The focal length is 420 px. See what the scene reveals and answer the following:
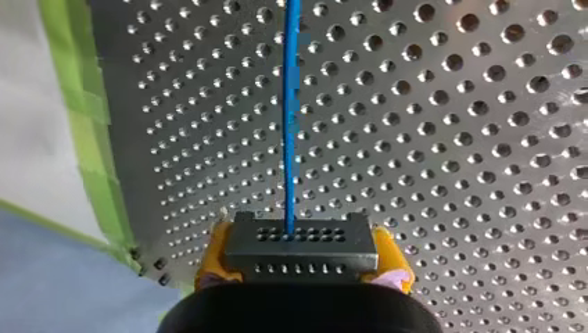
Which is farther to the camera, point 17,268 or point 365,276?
point 17,268

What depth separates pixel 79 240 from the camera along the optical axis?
0.51m

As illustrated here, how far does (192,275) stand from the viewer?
445mm

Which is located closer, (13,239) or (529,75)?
(529,75)

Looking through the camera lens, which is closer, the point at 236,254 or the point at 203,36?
the point at 236,254

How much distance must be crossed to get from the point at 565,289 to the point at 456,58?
172mm

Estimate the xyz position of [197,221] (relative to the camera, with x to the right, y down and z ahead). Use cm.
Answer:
(-8.8, 3.9, 37.5)

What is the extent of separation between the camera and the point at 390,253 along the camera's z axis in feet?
0.39

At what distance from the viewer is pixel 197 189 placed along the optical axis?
346 millimetres

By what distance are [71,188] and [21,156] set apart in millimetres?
61

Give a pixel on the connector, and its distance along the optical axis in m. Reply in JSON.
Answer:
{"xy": [300, 244], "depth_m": 0.113}

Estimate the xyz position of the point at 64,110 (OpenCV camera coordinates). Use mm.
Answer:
(-190, -56, 344)

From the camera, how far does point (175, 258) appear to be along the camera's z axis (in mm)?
435

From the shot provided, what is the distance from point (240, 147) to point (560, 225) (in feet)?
0.67

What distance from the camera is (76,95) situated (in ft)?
1.07

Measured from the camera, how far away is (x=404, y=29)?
20.5 centimetres

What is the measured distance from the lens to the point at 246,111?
0.27 meters

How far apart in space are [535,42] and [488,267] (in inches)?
6.12
